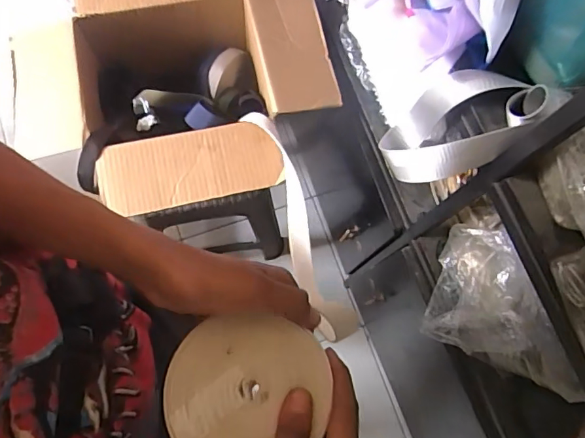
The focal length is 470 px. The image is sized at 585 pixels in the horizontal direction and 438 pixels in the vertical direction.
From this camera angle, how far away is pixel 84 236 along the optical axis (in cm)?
30.6

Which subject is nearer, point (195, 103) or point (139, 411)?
point (139, 411)

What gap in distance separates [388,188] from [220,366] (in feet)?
1.654

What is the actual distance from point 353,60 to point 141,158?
1.207ft

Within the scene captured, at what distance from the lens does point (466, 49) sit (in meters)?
0.469

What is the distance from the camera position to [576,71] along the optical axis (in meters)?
0.413

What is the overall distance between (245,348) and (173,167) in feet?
1.385

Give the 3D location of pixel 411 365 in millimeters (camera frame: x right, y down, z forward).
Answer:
(296, 365, 1180)

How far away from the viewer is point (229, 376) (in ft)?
0.999

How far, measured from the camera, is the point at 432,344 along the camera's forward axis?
1.162 meters

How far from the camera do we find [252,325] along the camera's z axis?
12.47 inches

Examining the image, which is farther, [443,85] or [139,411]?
[443,85]

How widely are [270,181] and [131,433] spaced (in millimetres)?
390

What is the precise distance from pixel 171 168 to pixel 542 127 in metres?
0.479

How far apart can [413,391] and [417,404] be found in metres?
0.034

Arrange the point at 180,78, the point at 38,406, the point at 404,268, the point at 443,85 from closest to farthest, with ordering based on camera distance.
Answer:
the point at 38,406
the point at 443,85
the point at 180,78
the point at 404,268

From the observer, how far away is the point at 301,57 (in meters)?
0.754

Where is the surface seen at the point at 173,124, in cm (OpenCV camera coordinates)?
(-18.7, -14.9, 74.4)

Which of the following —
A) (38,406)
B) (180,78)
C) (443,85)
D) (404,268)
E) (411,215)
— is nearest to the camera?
(38,406)

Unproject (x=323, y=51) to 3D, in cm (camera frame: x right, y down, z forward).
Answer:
(4.9, -26.3, 74.5)

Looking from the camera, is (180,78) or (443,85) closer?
(443,85)

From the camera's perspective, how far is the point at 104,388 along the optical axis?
34.3 centimetres

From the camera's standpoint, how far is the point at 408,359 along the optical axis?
3.885 feet
